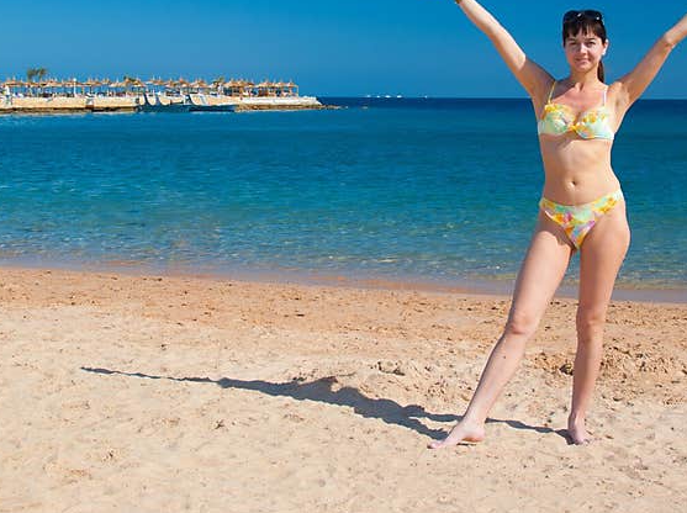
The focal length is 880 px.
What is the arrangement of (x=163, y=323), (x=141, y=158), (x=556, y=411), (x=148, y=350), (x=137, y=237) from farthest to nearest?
1. (x=141, y=158)
2. (x=137, y=237)
3. (x=163, y=323)
4. (x=148, y=350)
5. (x=556, y=411)

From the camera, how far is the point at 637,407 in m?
5.98

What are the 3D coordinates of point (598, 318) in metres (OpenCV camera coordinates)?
(1.47, 0.36, 5.06)

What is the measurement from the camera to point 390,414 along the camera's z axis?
5.73m

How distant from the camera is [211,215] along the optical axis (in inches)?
751

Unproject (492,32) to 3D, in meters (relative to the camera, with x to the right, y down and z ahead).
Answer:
(0.85, -1.27, 4.94)

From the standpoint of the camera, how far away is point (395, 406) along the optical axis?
5931mm

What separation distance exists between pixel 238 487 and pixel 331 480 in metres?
0.47

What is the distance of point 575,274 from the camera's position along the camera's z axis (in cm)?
1302

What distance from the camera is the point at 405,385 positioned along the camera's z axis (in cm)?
634

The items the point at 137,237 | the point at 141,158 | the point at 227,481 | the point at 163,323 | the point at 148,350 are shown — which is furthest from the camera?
the point at 141,158

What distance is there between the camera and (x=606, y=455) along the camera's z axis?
5.07 meters

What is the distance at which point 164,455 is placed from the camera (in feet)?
16.1

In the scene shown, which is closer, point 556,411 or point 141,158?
point 556,411

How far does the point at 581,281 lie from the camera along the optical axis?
508cm

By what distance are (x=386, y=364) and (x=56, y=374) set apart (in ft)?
7.91

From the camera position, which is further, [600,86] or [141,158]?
[141,158]

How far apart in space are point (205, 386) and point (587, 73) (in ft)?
11.1

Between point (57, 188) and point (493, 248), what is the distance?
1457cm

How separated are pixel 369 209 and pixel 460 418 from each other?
14603 mm

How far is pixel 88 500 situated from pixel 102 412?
54.0 inches

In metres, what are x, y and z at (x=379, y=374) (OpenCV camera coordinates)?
(0.27, 0.86, 6.54)

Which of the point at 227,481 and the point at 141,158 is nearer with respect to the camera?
the point at 227,481
